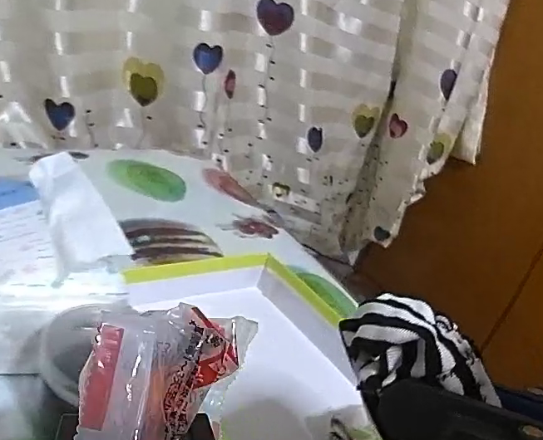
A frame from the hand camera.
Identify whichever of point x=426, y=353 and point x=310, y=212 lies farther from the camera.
Point x=310, y=212
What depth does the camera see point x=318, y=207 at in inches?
~41.5 in
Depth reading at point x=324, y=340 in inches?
~15.3 in
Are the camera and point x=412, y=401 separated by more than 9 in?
No
